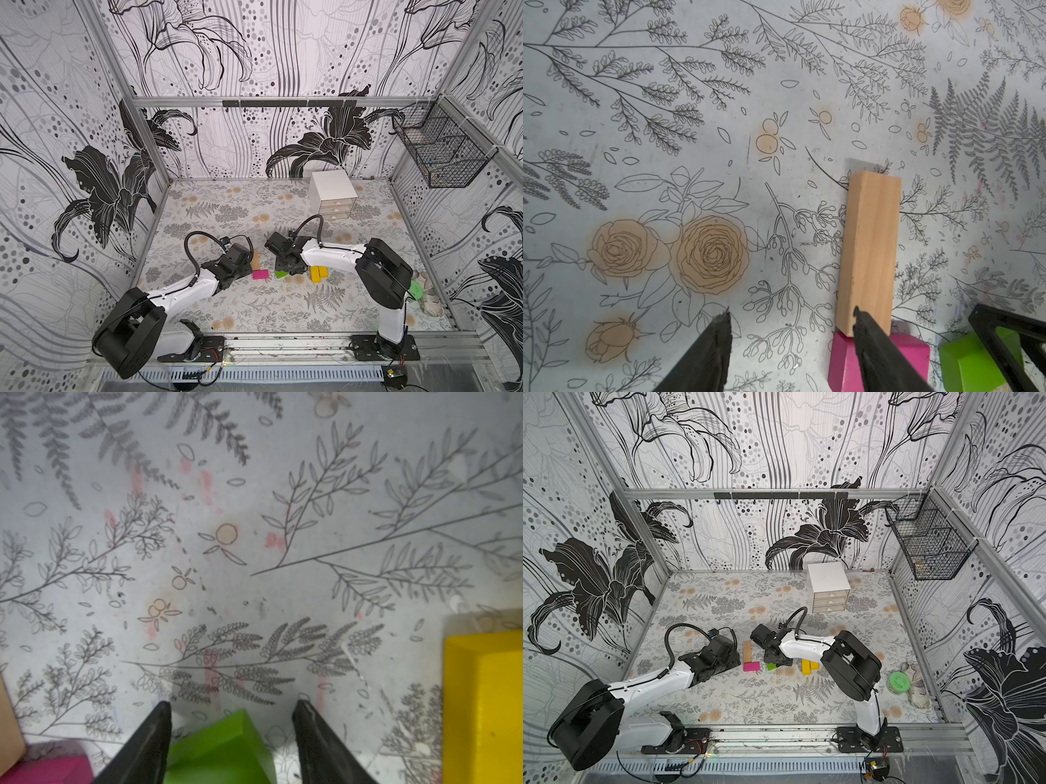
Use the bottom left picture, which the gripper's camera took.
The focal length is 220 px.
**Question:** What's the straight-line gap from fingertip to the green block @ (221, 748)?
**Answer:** Approximately 13 mm.

